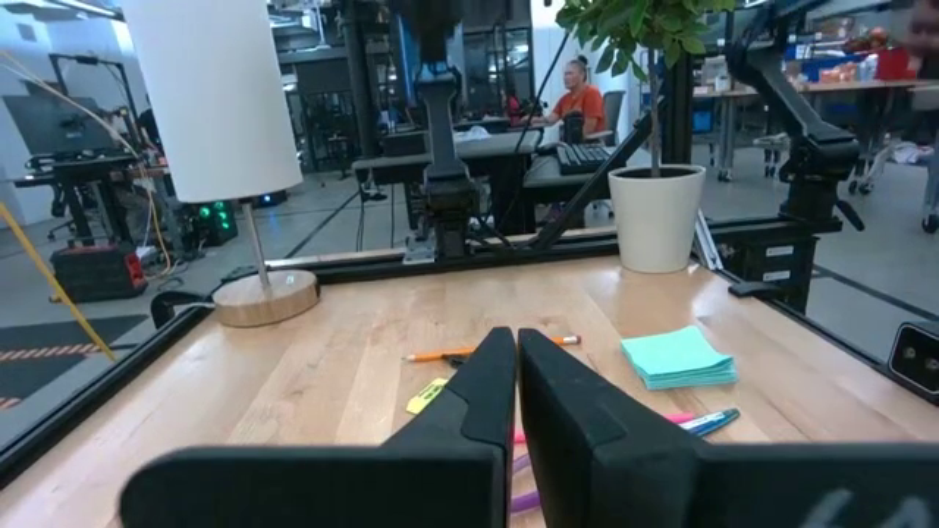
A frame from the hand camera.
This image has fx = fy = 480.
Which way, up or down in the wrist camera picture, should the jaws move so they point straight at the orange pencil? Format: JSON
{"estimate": "down"}
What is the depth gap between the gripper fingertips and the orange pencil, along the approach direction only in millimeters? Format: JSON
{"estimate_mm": 340}
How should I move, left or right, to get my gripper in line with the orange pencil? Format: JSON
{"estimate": "left"}
